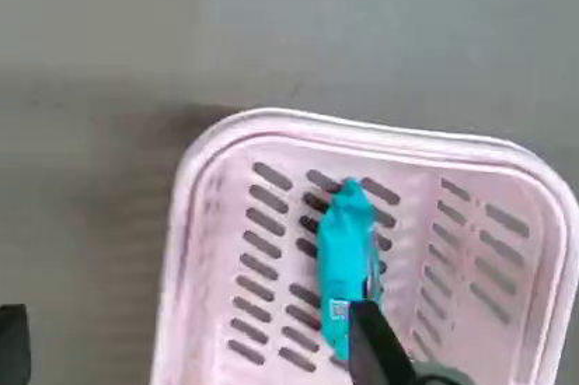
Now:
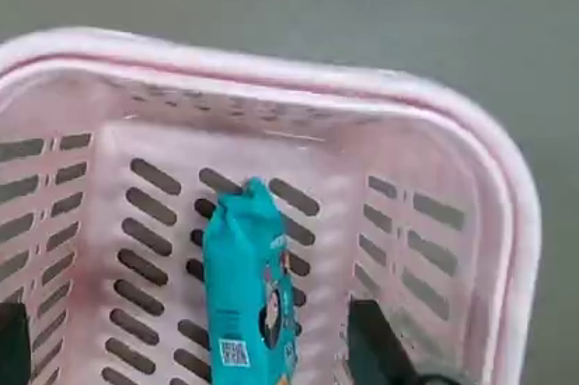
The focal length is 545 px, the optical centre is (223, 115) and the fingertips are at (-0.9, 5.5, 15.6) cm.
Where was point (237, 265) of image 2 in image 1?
[344, 248]
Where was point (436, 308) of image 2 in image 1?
[505, 287]
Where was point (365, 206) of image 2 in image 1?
[439, 201]
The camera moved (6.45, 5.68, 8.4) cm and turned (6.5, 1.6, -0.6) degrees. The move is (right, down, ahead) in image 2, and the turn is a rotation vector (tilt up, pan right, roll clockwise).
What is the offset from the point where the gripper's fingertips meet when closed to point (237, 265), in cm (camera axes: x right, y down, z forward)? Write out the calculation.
Match in image 1: (344, 248)
Lens distortion: small
Corrected for the turn = (344, 248) rotated by (-6.5, -1.6, 0.6) degrees = (330, 316)
Parallax in x = 330 - 237 = 93 px
Pixels from centre = 330 - 223 = 107 px
Depth = (focal length * move right - pixels from centre * move ahead) / parallax = (545 * 6.45 - 107 * 8.4) / 93 = (3515.25 - 898.8) / 93 = 2616.45 / 93 = 28.1 cm
Right of the camera = (x - centre x) * depth / focal length = (237 - 223) * 28.1 / 545 = 0.7 cm
Down from the camera = (y - centre y) * depth / focal length = (265 - 115) * 28.1 / 545 = 7.7 cm
Offset = (right, down, depth) - fingertips = (0.7, 7.7, 28.1) - (-0.9, 5.5, 15.6) = (1.6, 2.2, 12.5) cm
Between the fingers? no
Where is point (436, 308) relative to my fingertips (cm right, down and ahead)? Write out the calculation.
Match in image 1: (505, 287)
Lens distortion: small
Corrected for the turn = (505, 287) rotated by (-6.5, -1.6, 0.6) degrees = (496, 358)
Parallax in x = 496 - 436 = 60 px
Pixels from centre = 496 - 223 = 273 px
Depth = (focal length * move right - pixels from centre * move ahead) / parallax = (545 * 6.45 - 273 * 8.4) / 60 = (3515.25 - 2293.2) / 60 = 1222.05 / 60 = 20.4 cm
Right of the camera = (x - centre x) * depth / focal length = (436 - 223) * 20.4 / 545 = 8.0 cm
Down from the camera = (y - centre y) * depth / focal length = (308 - 115) * 20.4 / 545 = 7.2 cm
Offset = (right, down, depth) - fingertips = (8.0, 7.2, 20.4) - (-0.9, 5.5, 15.6) = (8.9, 1.7, 4.8) cm
Between the fingers? no
